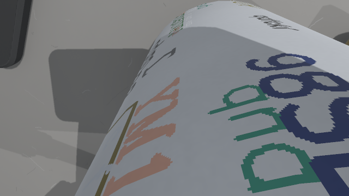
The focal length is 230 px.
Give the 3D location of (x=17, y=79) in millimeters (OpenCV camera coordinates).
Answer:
(-85, -10, 125)

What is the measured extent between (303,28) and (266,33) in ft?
0.043

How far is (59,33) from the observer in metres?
0.112

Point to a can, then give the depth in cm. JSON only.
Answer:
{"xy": [230, 111], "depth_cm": 2.1}

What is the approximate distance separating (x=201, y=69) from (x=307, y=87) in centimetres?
1.5

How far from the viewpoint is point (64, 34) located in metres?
0.112

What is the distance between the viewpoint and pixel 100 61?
4.61 inches

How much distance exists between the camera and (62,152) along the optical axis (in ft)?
0.485

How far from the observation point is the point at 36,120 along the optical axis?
13.7 cm

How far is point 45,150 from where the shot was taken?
14.8 cm

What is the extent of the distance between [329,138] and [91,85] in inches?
4.80

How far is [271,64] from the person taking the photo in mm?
28

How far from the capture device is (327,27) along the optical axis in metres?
0.104

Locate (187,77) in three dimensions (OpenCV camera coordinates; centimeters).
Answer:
(0.2, -0.3, 3.3)
